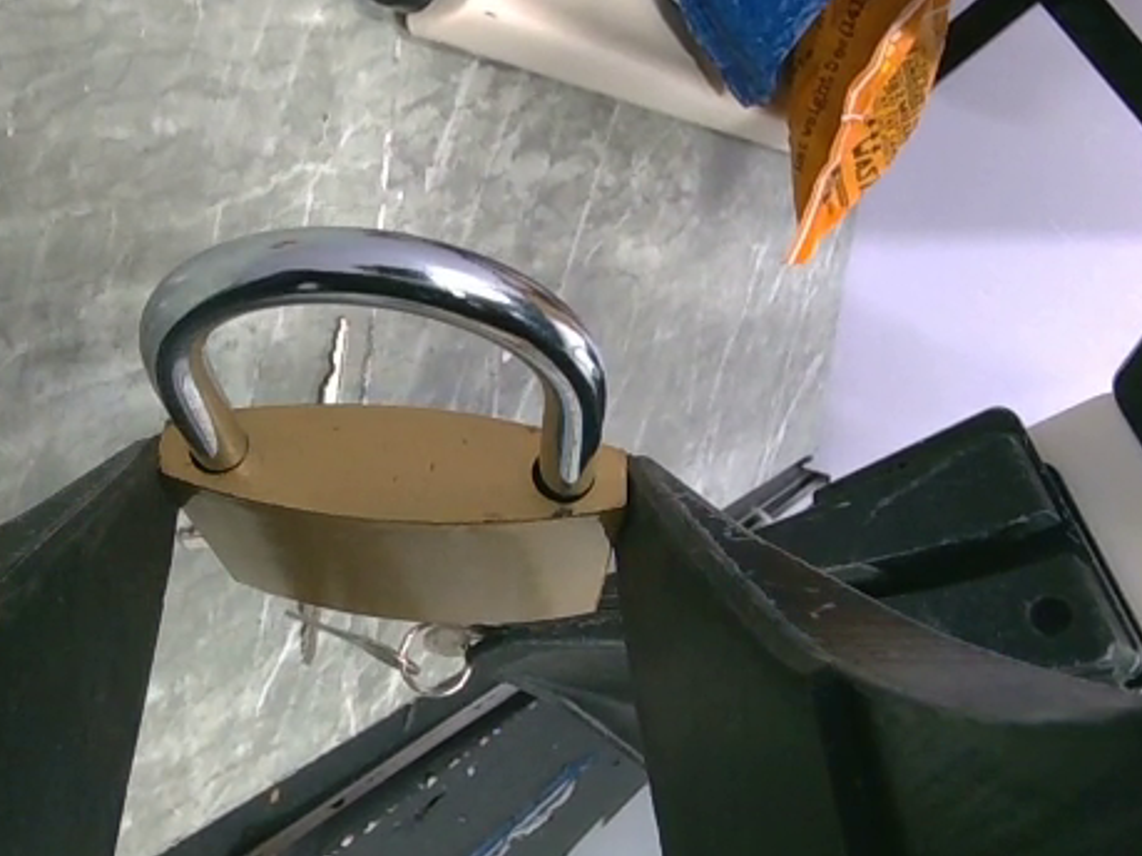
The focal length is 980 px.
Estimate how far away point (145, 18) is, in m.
0.22
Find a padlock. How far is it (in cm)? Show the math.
Location: (389, 511)
Endpoints: (167, 428), (600, 428)
Size in the image = 600 − 167 = 433 px
Real size ≈ 5.7 cm
Depth = focal length × real size ÷ size in the image = 980 × 5.7 ÷ 433 = 12.9 cm
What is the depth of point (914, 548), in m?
0.20
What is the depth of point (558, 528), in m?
0.13
